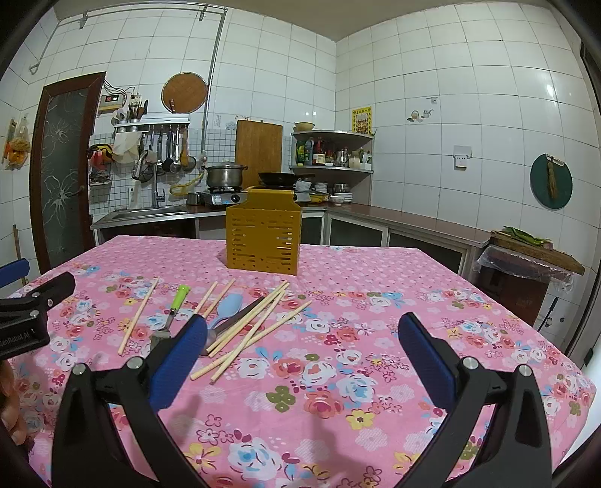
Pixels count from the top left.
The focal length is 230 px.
What's the depth to the light blue spoon @ column 225, row 306? Measure in m. Leave out the unit.
0.32
Between the yellow slotted utensil holder @ column 263, row 235 and the corner shelf @ column 331, row 150, what's closest to the camera?
yellow slotted utensil holder
Distance of the green-handled fork @ column 175, row 306 relative to the point at column 412, row 321? Measure in m. Leave out the unit.
0.32
Tell me how far into the scene the green-handled fork @ column 175, row 306 sits, measured from the camera. Measure in m. Leave out the unit.
0.30
How far from the camera would you say the point at column 412, row 62 is? Measure in m. Leave out the unit.
1.32
camera to the point at column 122, row 184 distance pls
Measure in m. Leave out the unit.
1.28
By what amount is the point at column 376, row 143 deeper than the point at column 412, row 321? Measure in m. Leave out the unit.
1.75
What's the distance to the point at column 378, row 215 from the camera position? Measure in m. Leave out the unit.
1.41
